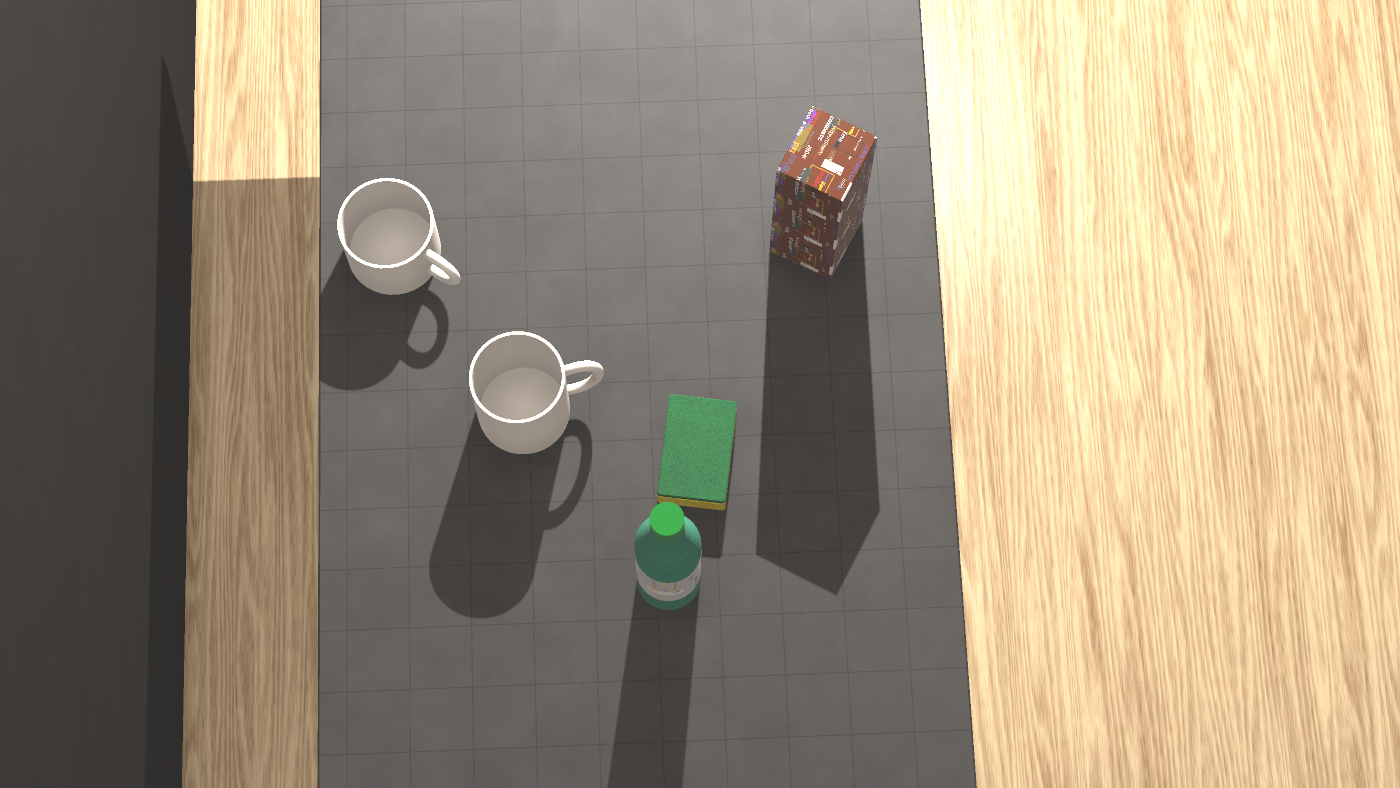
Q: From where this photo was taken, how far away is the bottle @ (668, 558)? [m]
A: 2.26m
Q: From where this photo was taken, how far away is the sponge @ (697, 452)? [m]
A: 2.43m
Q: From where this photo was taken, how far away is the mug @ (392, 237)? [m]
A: 2.52m
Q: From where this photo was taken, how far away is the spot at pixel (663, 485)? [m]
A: 2.42m
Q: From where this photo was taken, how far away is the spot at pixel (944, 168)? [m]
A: 3.25m
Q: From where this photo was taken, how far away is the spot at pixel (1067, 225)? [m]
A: 3.23m
